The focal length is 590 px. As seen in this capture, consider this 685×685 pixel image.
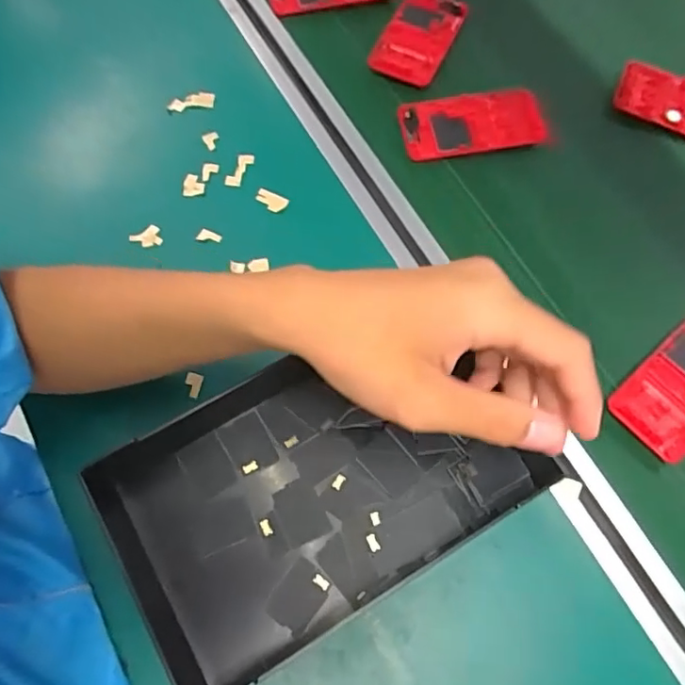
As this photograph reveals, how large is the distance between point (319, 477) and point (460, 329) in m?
0.188

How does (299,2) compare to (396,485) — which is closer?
(396,485)

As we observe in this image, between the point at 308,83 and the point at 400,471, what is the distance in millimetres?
364

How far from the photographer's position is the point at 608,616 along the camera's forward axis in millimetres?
368

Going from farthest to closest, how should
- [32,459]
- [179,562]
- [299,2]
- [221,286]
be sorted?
[299,2] → [32,459] → [179,562] → [221,286]

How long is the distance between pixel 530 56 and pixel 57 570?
24.77 inches

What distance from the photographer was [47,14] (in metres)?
0.686

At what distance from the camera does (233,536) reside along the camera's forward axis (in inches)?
15.09

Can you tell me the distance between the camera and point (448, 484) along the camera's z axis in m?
0.387

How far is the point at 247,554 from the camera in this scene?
37.9 centimetres

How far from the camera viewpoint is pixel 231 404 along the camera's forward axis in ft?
1.376

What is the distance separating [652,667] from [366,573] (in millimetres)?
188

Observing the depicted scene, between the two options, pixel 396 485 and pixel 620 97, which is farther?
pixel 620 97

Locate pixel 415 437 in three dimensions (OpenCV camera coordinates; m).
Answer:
(0.051, 0.066, 0.399)

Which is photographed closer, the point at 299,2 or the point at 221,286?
the point at 221,286

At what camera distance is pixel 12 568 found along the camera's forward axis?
1.335 feet

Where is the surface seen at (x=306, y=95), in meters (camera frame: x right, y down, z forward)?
(-0.032, -0.221, 0.539)

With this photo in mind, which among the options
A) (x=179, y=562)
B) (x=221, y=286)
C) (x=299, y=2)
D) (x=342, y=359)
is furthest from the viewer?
(x=299, y=2)

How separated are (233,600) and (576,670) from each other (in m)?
0.219

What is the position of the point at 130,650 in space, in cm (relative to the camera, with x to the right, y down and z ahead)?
(-13.6, 19.8, 37.0)

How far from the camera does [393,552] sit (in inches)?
14.65

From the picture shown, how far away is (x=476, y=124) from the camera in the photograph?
532 millimetres

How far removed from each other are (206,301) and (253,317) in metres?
0.031
